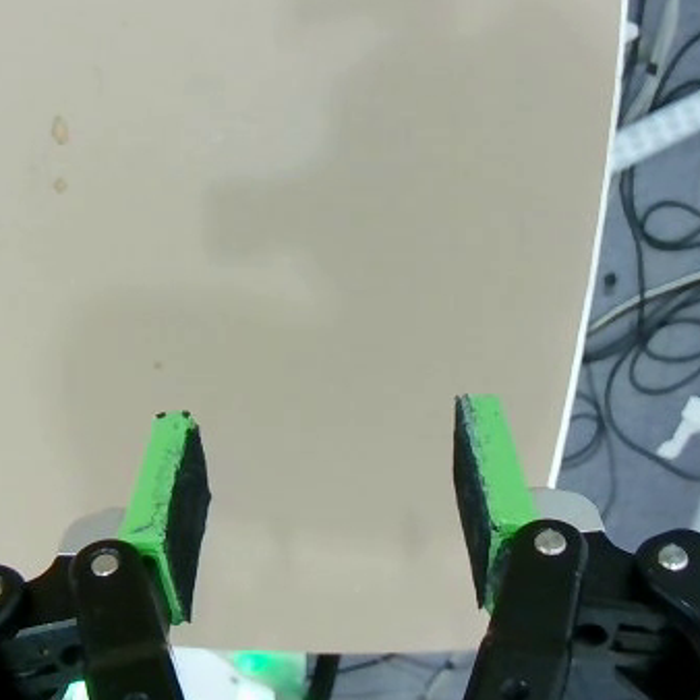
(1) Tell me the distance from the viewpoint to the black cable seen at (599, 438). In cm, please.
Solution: 137.0 cm
